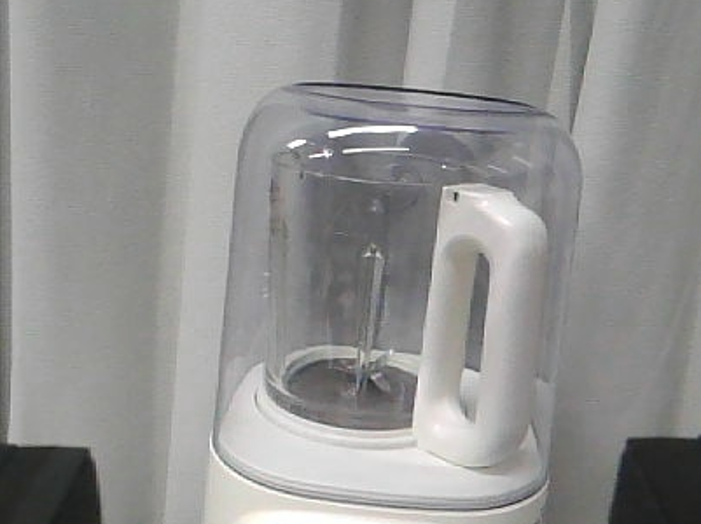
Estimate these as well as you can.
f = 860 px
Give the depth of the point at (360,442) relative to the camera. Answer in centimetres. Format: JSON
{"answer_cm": 48.2}

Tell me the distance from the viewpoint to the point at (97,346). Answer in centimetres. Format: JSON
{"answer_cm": 63.2}

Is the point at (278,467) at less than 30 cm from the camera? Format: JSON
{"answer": false}

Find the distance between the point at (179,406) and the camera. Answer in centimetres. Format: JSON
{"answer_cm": 63.5}

